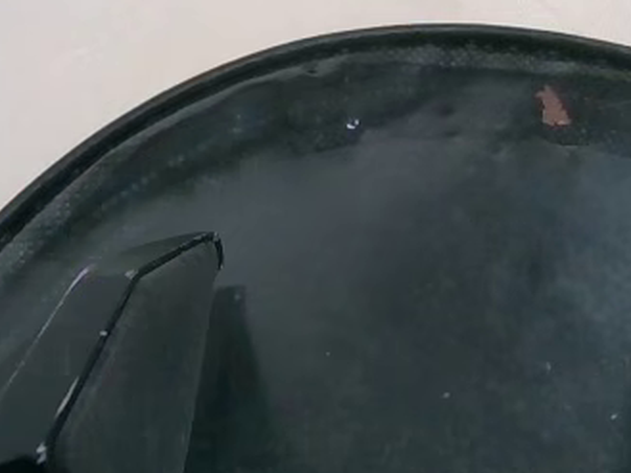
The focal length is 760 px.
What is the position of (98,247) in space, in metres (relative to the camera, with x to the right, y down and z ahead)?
(-0.032, 0.002, 0.117)

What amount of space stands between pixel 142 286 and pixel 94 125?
7.9 cm

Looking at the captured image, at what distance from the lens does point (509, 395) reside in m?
0.097

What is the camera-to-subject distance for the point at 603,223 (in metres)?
0.106

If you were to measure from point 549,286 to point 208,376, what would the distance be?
0.048 m

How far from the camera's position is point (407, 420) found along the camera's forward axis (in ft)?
0.319

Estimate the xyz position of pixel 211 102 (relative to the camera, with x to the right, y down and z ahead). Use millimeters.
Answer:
(-17, -22, 127)

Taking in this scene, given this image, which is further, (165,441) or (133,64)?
(133,64)

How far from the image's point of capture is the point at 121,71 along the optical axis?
15.6cm

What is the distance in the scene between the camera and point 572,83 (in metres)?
0.117

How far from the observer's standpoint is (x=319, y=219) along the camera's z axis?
0.376 ft

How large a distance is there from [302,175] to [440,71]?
2.9cm

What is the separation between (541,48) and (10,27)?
0.115 m

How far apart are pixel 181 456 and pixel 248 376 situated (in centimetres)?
1.5

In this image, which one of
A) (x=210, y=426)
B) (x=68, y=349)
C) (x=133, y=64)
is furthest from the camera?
(x=133, y=64)

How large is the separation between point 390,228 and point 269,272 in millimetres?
19

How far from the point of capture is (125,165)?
12.5 cm

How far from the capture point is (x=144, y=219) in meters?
0.119

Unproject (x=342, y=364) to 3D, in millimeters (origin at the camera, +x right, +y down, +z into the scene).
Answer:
(4, 17, 102)

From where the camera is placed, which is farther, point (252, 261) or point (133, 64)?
point (133, 64)

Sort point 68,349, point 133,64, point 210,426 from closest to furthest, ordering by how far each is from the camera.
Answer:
point 68,349, point 210,426, point 133,64

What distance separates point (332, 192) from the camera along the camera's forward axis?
0.117 metres
